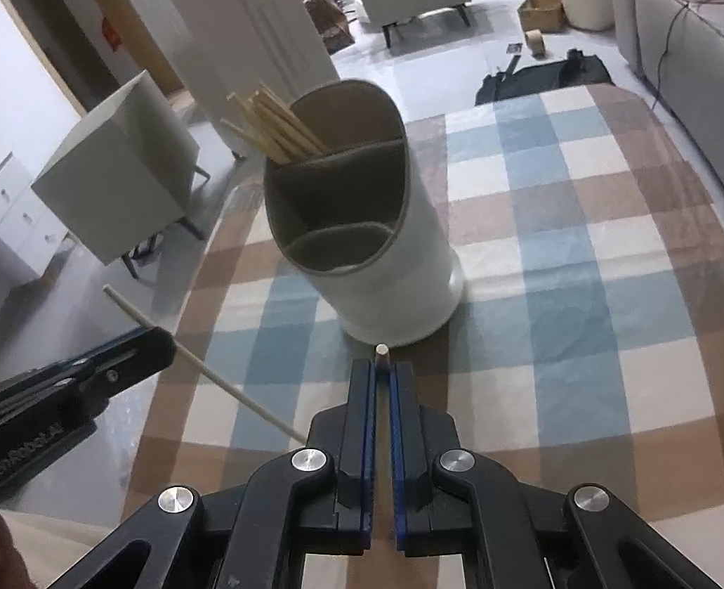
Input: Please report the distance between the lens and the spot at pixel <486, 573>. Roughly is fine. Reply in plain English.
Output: From the viewpoint of this photo, the spot at pixel <486, 573> is 54 mm away.
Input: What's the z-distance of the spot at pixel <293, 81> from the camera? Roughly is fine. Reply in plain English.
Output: The range from the camera to the spot at pixel <293, 81> is 986 mm.
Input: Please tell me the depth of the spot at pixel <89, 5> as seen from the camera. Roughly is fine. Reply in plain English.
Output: The depth of the spot at pixel <89, 5> is 2292 mm.
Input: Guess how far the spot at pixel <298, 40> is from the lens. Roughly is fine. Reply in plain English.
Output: The distance between the lens and the spot at pixel <298, 40> is 934 mm.
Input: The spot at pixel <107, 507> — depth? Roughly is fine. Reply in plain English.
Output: The camera depth at the spot at pixel <107, 507> is 798 mm.
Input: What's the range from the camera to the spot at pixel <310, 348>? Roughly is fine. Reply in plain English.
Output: The distance between the lens and the spot at pixel <310, 348> is 387 mm.
